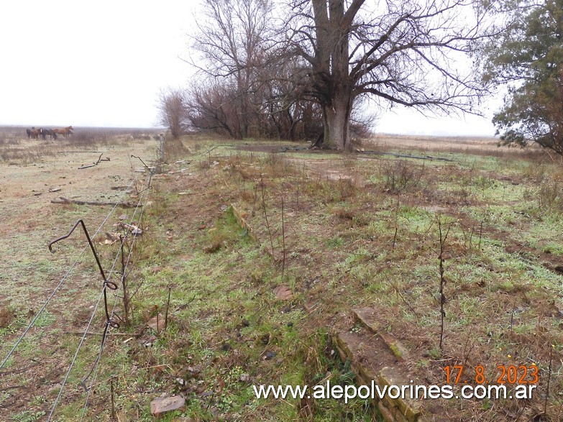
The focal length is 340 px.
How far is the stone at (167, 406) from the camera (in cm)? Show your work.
Endpoints: (150, 409), (184, 398)
Physical span ≈ 26.1 cm
Apparent span = √((184 − 150)² + (409 − 398)²) = 36 px
Distance = focal length × physical span ÷ apparent span = 340 × 26.1 ÷ 36 = 246.5 cm
